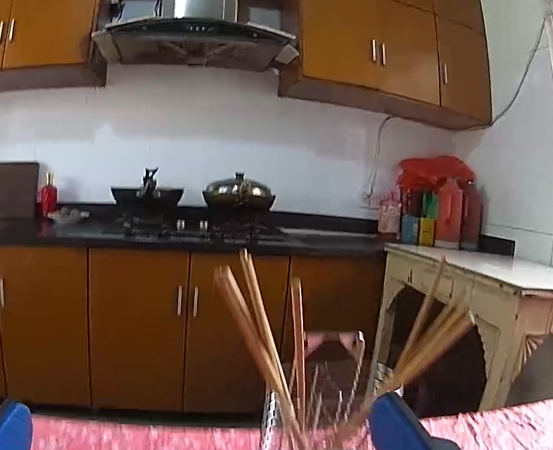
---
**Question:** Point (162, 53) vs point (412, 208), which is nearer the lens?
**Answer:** point (162, 53)

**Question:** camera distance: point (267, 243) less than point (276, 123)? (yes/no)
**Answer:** yes

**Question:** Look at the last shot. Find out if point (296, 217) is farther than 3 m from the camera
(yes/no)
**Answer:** no

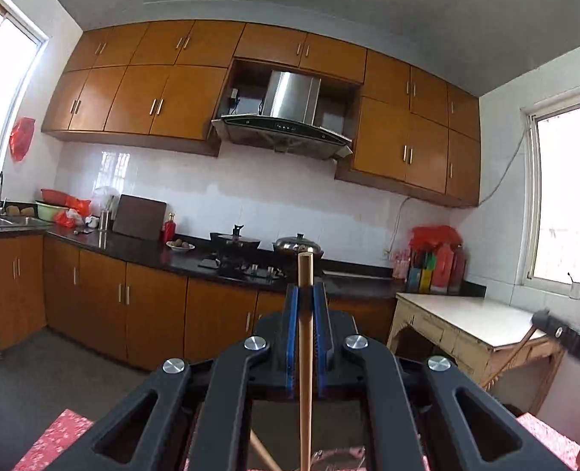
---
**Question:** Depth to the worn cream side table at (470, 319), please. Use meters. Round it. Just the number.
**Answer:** 0.9

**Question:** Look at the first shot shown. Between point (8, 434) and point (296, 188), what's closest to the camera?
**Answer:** point (8, 434)

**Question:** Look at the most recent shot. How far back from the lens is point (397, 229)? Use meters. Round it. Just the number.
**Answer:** 1.9

